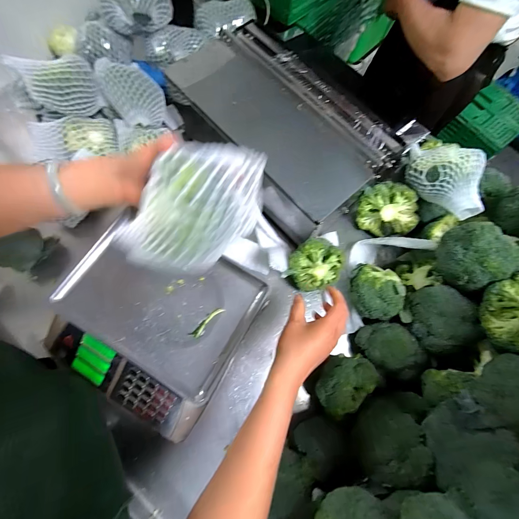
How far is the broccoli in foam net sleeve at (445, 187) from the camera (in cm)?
54.4
